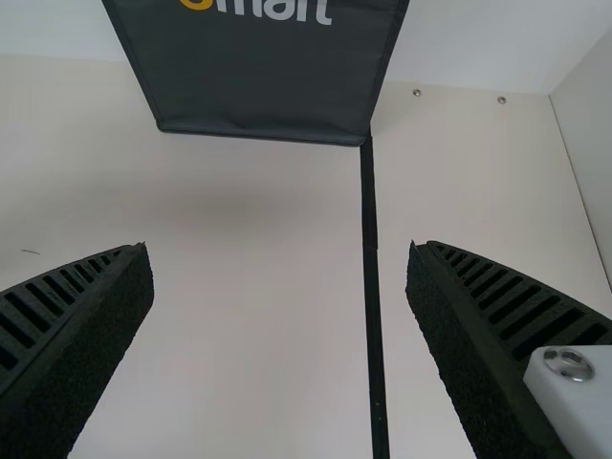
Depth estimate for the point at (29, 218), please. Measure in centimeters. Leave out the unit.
45.8
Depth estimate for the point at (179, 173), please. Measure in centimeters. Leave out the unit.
50.0
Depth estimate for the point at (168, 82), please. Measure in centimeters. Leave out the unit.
44.8
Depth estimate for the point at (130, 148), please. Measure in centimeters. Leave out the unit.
51.2
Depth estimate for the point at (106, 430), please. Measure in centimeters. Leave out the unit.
36.9
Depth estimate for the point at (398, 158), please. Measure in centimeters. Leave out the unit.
53.7
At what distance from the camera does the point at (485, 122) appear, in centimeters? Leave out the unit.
58.0
